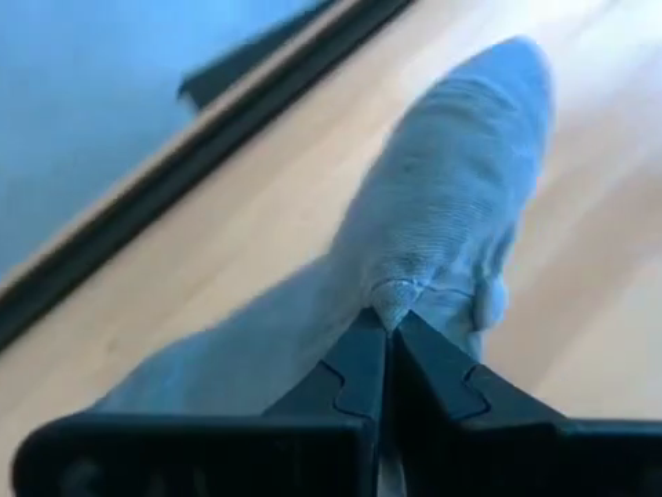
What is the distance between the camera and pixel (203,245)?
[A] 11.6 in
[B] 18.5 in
[A] 11.6 in
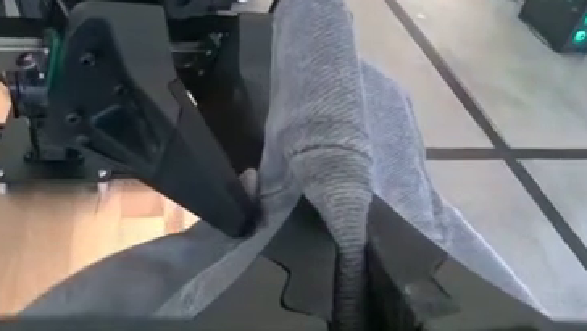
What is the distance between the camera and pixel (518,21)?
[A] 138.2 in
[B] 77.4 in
[A] 138.2 in
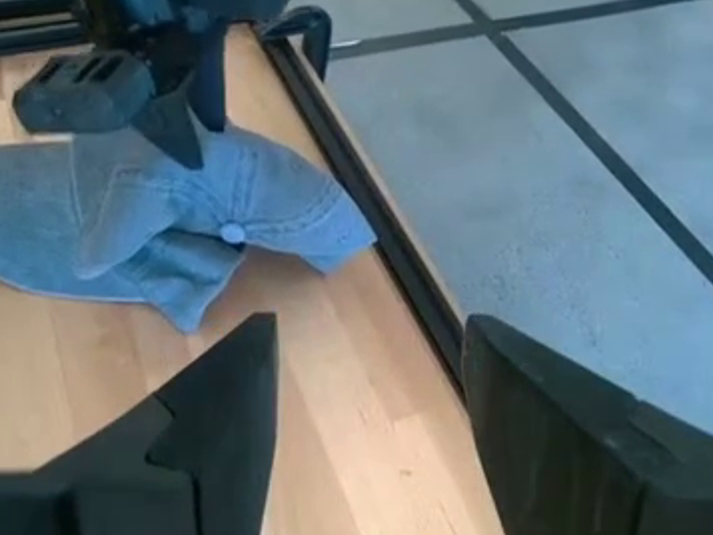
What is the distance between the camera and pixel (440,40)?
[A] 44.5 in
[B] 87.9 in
[B] 87.9 in
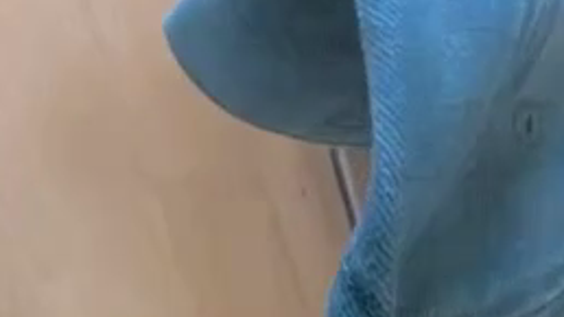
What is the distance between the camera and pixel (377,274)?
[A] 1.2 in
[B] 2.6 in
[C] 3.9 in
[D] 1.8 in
[C] 3.9 in
